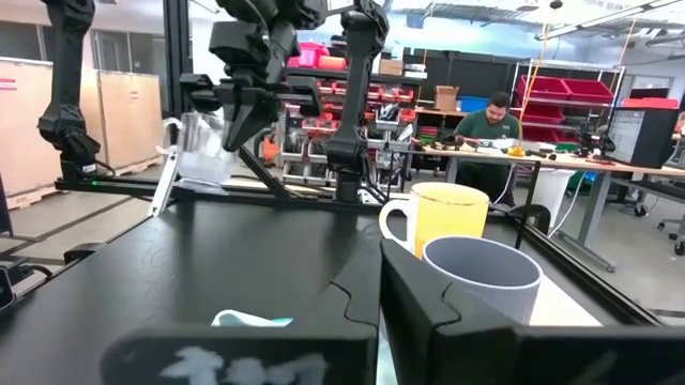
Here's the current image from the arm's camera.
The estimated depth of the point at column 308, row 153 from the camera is 2.216 metres.
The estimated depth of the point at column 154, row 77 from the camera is 3.638 metres.
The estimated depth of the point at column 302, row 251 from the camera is 0.545 metres.
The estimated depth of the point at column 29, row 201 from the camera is 2.563 metres.
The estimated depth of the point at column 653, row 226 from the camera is 3.639 metres.
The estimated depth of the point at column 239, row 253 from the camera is 0.521 metres.
